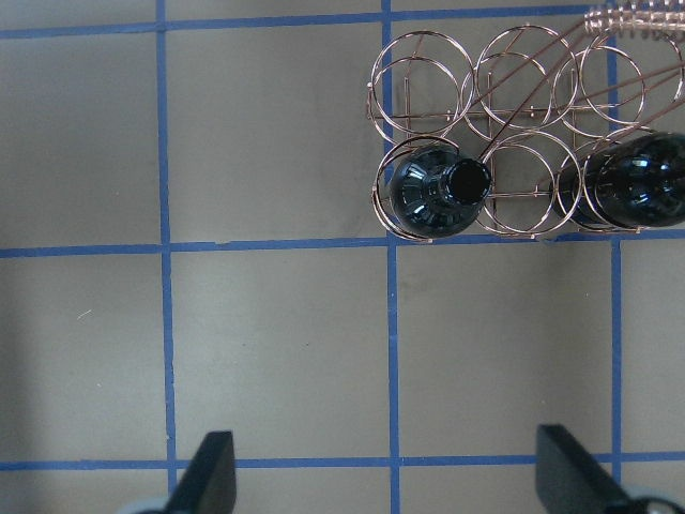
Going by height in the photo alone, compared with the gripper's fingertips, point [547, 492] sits lower.
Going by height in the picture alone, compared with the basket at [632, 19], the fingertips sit lower.
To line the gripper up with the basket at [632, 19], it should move 110 millimeters to the right and 155 millimeters up.
